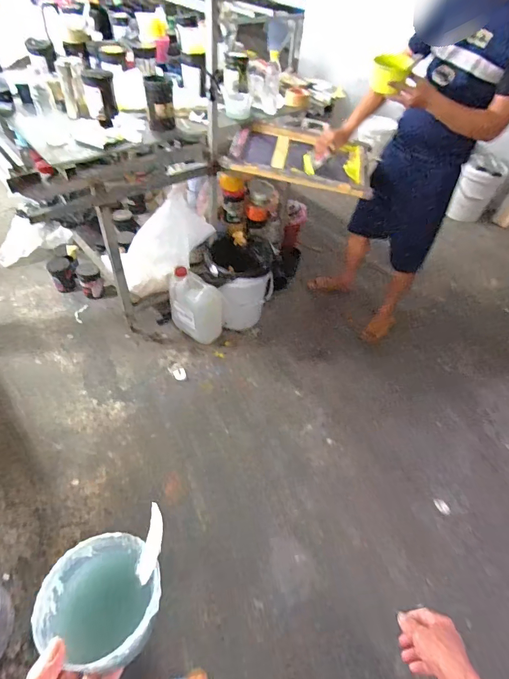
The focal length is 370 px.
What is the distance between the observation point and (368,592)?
3.648ft

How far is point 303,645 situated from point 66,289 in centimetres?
163.2

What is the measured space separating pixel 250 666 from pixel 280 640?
3.90 inches

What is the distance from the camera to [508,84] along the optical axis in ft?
3.574

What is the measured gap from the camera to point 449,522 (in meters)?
1.233

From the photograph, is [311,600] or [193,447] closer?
[311,600]

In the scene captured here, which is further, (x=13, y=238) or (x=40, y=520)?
(x=13, y=238)

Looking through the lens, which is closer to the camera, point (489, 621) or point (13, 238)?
point (489, 621)

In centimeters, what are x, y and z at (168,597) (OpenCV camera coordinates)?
(-24.1, 71.9, 104.4)

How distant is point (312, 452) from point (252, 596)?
19.33 inches

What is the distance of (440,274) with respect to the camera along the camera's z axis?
2042mm

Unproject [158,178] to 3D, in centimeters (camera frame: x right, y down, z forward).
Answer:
(-51.2, -85.3, 198.8)

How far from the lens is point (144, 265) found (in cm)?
156.3

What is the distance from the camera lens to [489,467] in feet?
4.434

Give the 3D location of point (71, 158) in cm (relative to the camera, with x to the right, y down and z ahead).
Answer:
(-54.3, -53.7, 111.1)

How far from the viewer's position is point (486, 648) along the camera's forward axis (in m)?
1.007

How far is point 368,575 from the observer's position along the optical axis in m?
1.138

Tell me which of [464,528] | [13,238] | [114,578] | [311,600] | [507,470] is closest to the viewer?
[114,578]

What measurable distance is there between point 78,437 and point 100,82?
121.2cm

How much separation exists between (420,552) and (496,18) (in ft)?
5.155

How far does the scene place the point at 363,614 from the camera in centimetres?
107.7

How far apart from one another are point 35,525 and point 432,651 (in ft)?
3.753

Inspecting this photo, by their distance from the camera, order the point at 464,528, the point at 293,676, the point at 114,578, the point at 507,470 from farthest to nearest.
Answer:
the point at 507,470, the point at 464,528, the point at 293,676, the point at 114,578
